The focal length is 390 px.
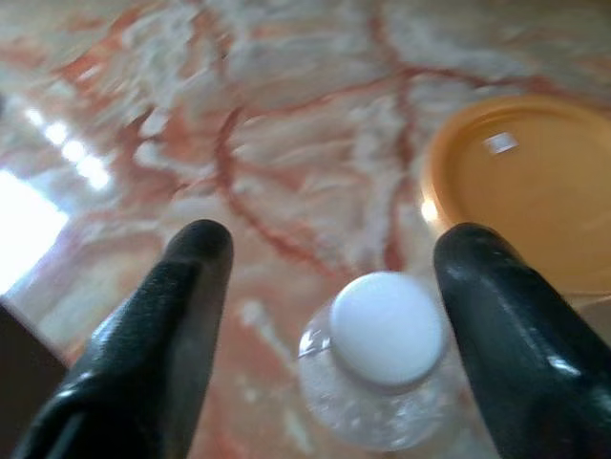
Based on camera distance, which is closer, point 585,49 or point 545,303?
point 545,303

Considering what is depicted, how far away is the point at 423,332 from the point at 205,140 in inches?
10.76

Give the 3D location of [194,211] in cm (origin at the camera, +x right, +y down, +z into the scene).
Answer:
(-8.5, -1.0, 28.7)

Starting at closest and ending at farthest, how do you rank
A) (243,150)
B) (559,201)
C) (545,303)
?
(545,303) < (559,201) < (243,150)

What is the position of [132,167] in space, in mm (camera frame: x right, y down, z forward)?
(-144, -46, 314)

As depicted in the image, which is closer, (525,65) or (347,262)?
(347,262)

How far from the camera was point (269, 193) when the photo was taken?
11.40 inches

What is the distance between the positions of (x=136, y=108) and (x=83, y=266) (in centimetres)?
15.7

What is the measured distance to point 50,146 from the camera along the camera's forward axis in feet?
1.103

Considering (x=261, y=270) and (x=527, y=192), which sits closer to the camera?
(x=527, y=192)

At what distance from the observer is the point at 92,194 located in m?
0.304

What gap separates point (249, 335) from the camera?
0.774 feet

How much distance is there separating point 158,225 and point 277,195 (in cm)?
8.9

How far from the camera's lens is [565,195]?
8.36 inches

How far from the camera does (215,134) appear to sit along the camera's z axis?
1.069ft

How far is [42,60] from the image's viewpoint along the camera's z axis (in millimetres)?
404

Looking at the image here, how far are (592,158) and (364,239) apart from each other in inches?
5.52

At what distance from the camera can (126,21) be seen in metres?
0.428

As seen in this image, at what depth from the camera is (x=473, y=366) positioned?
0.280ft

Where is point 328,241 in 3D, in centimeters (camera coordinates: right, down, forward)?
(1.3, 1.1, 26.5)

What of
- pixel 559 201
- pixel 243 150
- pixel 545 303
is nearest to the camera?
pixel 545 303

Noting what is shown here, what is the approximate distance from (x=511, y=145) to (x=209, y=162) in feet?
0.706

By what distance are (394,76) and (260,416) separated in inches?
11.43
